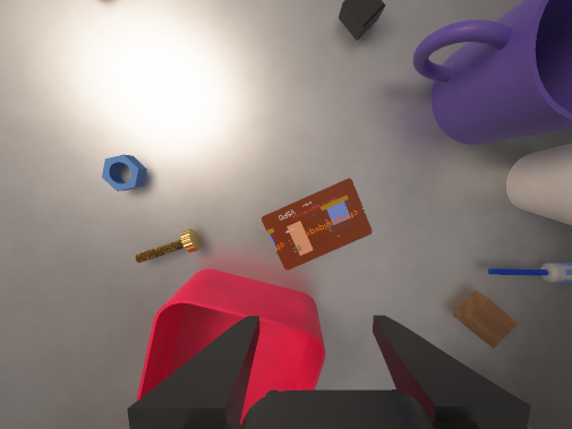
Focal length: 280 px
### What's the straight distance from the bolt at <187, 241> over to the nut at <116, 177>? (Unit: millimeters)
That's roughly 78 mm.

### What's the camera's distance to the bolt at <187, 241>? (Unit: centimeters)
Close to 22.9 cm.

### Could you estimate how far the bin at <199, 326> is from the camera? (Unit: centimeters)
About 25.6 cm.

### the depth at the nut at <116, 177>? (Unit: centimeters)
About 23.6 cm from the camera.

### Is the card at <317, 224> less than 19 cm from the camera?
No.

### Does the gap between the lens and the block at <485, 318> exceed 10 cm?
Yes.

